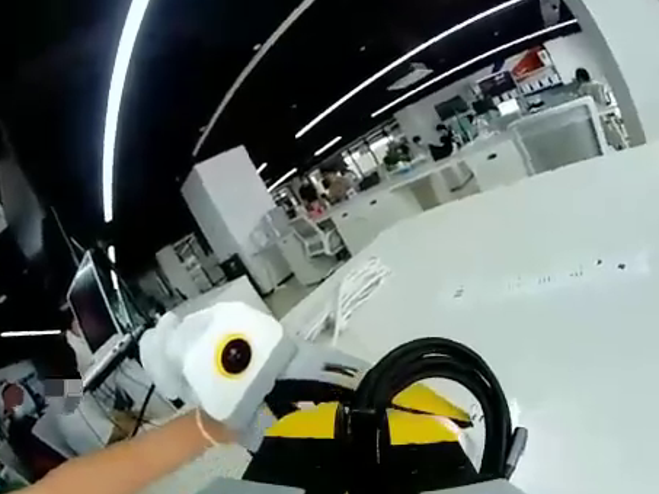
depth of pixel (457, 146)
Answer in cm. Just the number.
275.6
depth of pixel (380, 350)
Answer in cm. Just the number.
37.4
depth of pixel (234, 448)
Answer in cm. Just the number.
32.4
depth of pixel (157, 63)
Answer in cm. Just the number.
201.7
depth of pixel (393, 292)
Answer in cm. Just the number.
52.4
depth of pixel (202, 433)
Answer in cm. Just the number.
21.3
